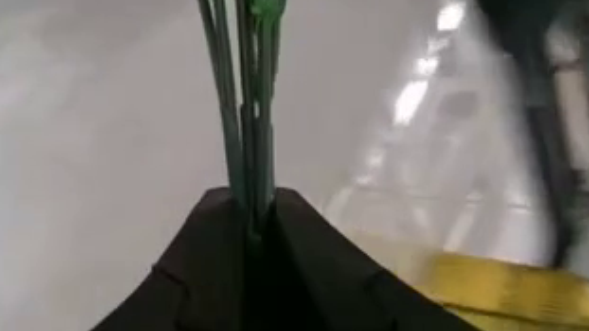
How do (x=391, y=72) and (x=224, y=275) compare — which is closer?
(x=224, y=275)

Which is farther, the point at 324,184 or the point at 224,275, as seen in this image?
the point at 324,184

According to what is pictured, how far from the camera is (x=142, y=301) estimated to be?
0.214 ft

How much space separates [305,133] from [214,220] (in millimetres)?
243

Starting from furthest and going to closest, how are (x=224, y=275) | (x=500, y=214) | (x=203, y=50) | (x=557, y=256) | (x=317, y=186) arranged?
(x=557, y=256)
(x=500, y=214)
(x=317, y=186)
(x=203, y=50)
(x=224, y=275)

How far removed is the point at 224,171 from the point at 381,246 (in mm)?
167

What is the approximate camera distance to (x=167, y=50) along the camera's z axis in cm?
24.2

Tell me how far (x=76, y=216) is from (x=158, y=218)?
4.1 cm

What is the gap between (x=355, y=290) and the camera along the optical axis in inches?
2.81

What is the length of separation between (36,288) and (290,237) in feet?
0.477

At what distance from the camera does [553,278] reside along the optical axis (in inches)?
16.99

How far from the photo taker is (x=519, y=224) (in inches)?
25.52

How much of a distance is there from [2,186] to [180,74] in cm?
9.1

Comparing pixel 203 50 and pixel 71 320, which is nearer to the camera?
pixel 71 320

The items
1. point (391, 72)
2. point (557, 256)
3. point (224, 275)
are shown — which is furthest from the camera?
point (557, 256)

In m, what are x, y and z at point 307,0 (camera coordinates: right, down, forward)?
(0.006, -0.087, 0.321)

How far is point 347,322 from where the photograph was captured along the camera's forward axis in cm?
6.5

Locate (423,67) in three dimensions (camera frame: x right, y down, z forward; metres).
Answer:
(0.088, -0.070, 0.442)

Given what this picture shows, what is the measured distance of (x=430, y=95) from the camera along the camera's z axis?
0.455 metres

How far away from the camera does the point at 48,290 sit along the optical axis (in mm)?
203

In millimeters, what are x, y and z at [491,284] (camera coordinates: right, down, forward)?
(129, 79, 443)

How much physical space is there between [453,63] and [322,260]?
0.430 meters

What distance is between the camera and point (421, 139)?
449mm
